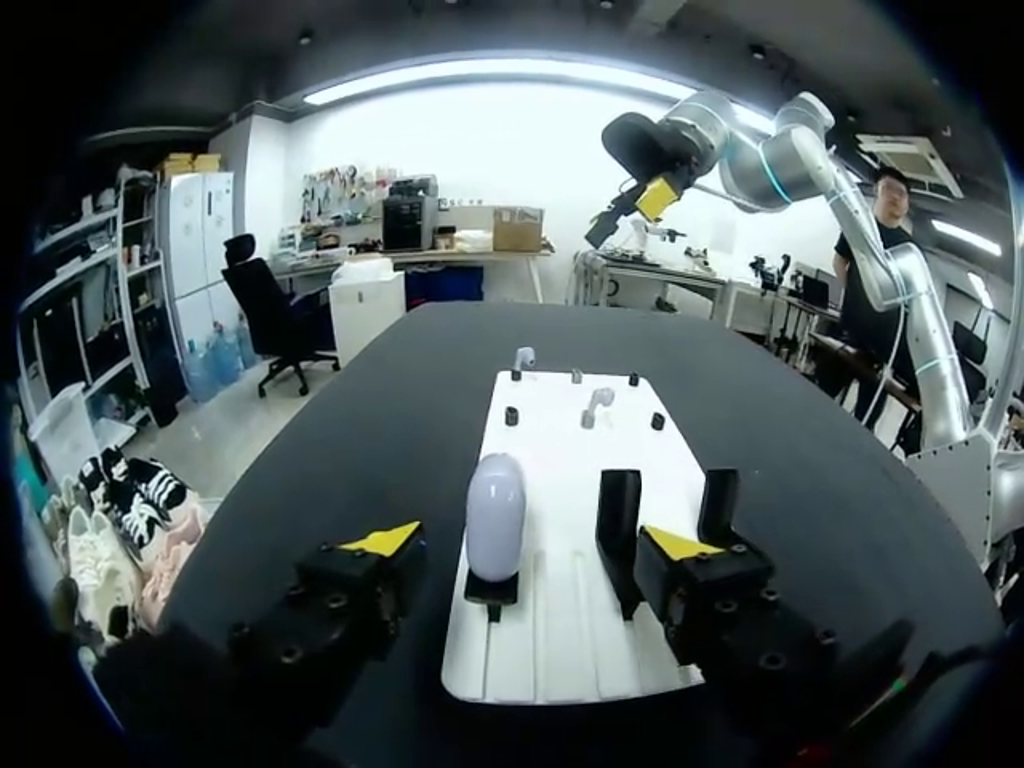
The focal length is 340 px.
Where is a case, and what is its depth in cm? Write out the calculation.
Location: (493, 517)
Edges: (465, 516), (523, 518)
Span in the image = √((523 - 465)² + (518 - 516)²) = 58 px
True span ≈ 2.2 cm
Distance = focal length × true span / span in the image = 340 × 2.2 / 58 = 12.9 cm
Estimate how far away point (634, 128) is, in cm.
26.4
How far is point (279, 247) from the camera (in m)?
2.448
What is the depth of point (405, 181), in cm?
214.3
